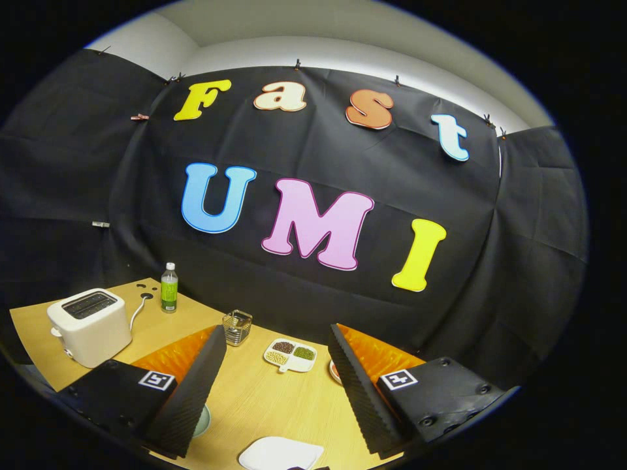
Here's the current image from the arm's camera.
1. Quick one: depth of the divided snack dish? It may not be in the frame, in which case answer "skip".
53.8cm
2. Locate the wooden table with one point. It may not be in the frame, in which case answer "skip".
(263, 398)
3. How far is pixel (279, 329) from pixel (427, 177)?
85.9cm
4. How far away does the bottle sit from the point where this was shot? It may not be in the frame, in which case answer "skip".
57.8cm
5. Find the distance between pixel (176, 292) and the camera.
60.6cm
